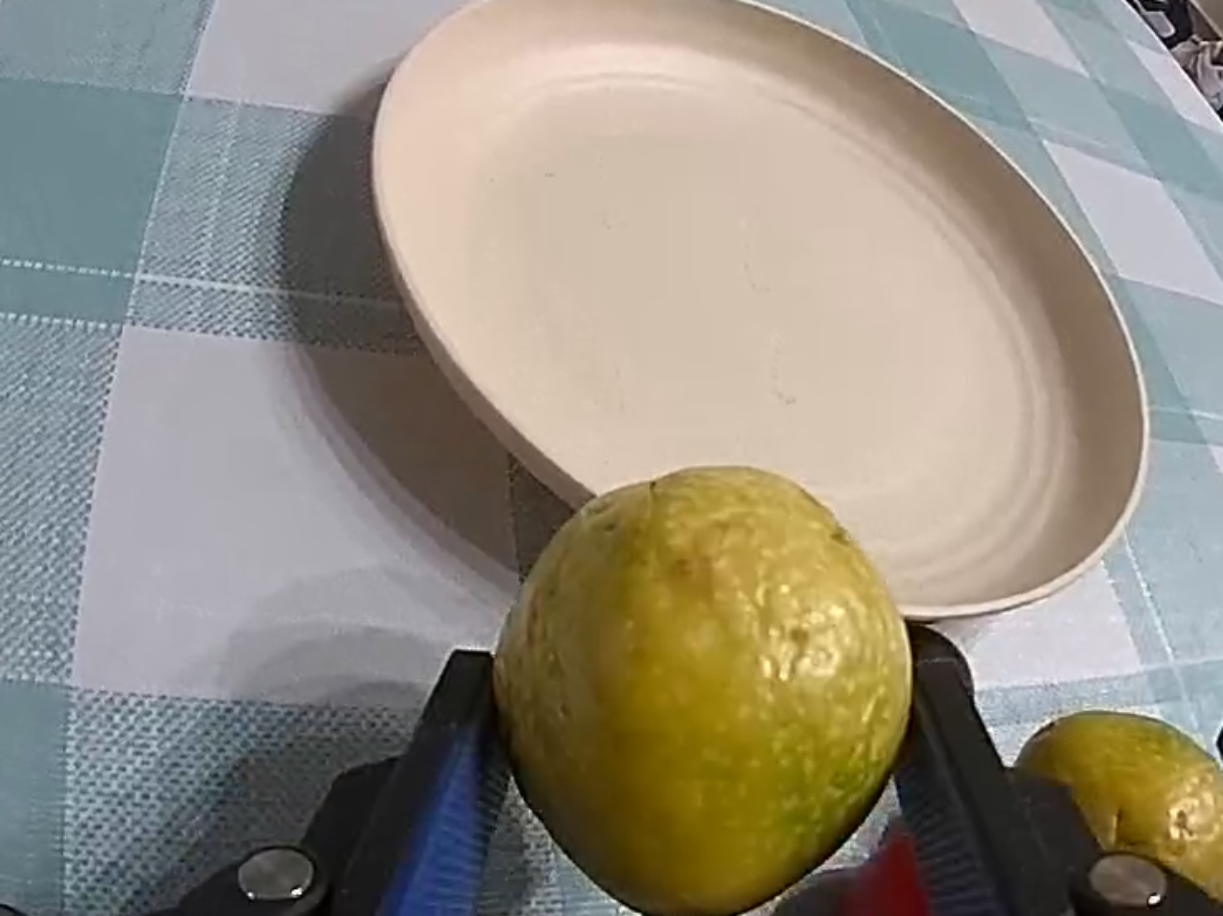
With the gripper opened to 8 cm, will the yellow-green guava fit between the fingers? Yes.
The empty cream plate vs the yellow-green guava, which is nearer the lens? yellow-green guava
Between the empty cream plate seen at (562, 176) and the yellow-green guava seen at (703, 686), how far is it, in cm? Just the number. 17
